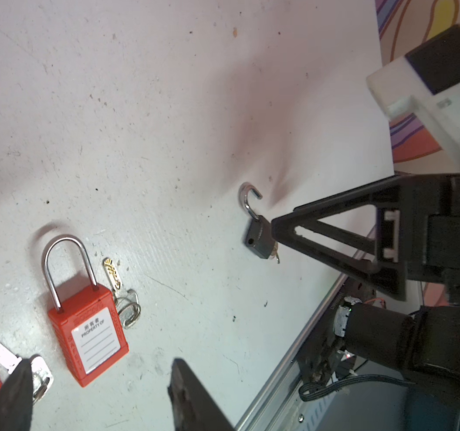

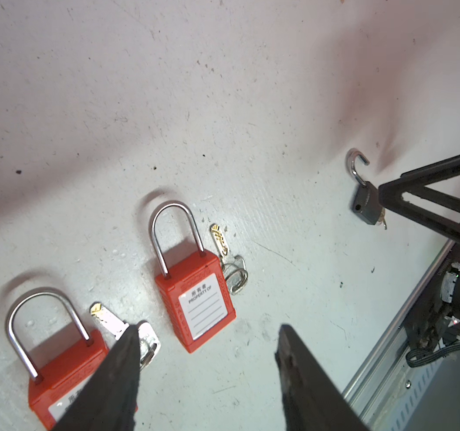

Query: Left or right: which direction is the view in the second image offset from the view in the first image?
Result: left
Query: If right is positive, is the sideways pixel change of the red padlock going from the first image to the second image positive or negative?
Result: positive
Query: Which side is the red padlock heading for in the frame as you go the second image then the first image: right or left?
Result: left
